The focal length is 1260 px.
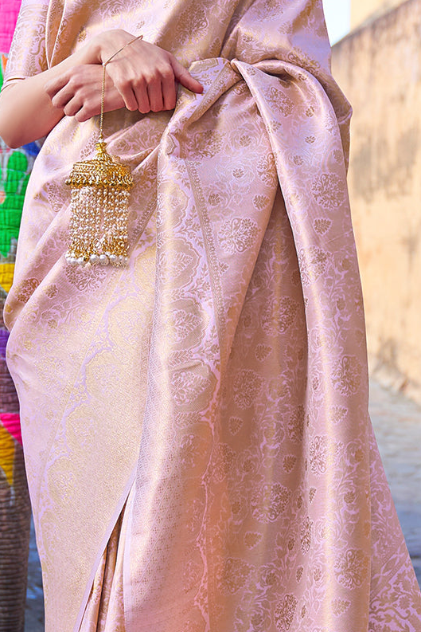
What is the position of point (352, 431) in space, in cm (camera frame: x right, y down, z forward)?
(17, 14, 149)

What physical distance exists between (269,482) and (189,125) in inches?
17.8

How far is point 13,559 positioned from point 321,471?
0.67 meters

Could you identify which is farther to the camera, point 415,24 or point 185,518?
point 415,24

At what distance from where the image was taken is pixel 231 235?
151 centimetres

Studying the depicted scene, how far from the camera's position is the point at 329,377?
4.88 feet

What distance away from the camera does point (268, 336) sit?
1544 millimetres

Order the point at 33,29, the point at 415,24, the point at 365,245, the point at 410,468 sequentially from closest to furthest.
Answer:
1. the point at 33,29
2. the point at 410,468
3. the point at 415,24
4. the point at 365,245

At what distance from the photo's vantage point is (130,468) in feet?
5.03

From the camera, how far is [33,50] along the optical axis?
173cm

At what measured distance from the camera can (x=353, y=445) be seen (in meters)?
1.49

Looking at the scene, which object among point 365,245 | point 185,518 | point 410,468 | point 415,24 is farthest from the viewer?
point 365,245

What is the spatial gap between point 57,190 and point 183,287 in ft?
0.83

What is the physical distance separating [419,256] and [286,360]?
7.18 metres

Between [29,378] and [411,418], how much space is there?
20.8 ft

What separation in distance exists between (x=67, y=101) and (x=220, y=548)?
0.59 m

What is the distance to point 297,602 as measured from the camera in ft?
4.96

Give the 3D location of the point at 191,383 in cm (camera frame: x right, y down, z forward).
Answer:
(-2, 8, 145)

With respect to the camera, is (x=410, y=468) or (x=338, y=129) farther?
(x=410, y=468)

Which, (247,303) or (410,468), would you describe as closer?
(247,303)

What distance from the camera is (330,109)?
160 centimetres

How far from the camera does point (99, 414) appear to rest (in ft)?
5.14

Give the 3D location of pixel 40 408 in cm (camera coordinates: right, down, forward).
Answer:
(-22, 12, 163)
